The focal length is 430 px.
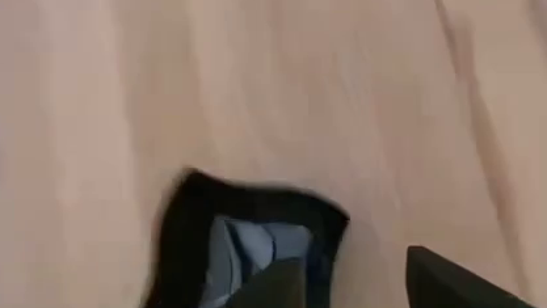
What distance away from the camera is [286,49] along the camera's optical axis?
0.247 m

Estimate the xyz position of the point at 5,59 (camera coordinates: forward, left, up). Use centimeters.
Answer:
(28.4, 16.6, 5.8)

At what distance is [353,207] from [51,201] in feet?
0.567

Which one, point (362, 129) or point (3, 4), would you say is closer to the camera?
point (362, 129)

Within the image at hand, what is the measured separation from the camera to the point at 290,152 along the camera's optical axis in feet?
0.760

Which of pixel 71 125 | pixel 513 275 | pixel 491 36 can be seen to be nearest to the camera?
pixel 513 275

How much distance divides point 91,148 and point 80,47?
6.5 centimetres

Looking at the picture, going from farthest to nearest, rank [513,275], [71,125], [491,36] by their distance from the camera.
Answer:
[71,125] → [491,36] → [513,275]

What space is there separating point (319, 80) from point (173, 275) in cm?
13.2

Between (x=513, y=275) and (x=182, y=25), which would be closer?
(x=513, y=275)

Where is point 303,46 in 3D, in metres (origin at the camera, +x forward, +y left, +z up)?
(0.245, -0.018, 0.060)

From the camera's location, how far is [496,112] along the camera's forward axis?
0.214 m

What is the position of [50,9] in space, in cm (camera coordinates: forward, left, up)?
(28.6, 13.9, 9.0)

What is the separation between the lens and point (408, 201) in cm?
21.3

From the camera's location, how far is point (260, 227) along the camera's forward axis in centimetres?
22.2

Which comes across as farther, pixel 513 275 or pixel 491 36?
pixel 491 36

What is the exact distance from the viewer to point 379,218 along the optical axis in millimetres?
214

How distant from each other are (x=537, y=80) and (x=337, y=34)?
10.9 cm

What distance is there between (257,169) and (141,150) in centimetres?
7.0

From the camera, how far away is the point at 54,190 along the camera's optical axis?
0.839 ft

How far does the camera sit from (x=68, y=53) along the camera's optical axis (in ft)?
0.904

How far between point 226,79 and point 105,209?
0.100m

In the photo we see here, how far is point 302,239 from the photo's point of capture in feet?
0.703
